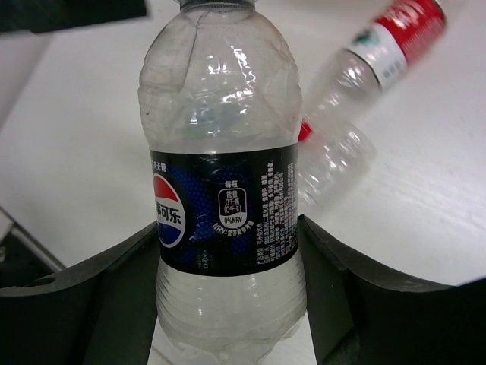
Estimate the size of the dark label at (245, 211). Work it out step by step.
Real span ~ 4.8 cm
Opposite edges: (157, 215), (296, 209)
Span in the image = sqrt((296 - 157)**2 + (215 - 209)**2) = 139 px
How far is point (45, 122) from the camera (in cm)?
54.8
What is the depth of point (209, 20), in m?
0.090
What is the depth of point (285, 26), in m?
0.416
